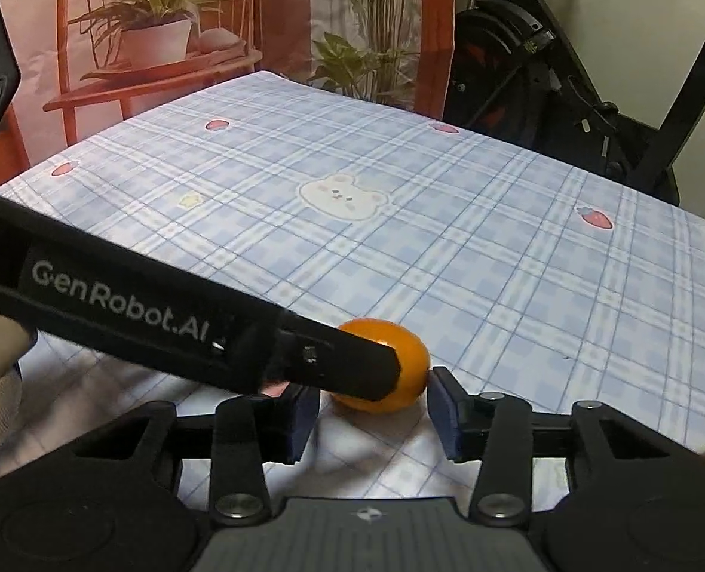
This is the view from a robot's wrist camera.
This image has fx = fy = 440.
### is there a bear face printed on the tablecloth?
yes, there is

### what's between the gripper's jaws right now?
a round orange object

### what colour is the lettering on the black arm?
white

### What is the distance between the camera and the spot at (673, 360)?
Approximately 18.9 cm

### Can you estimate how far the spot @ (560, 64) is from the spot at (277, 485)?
Approximately 104.8 cm

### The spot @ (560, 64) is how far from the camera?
Approximately 86.1 cm

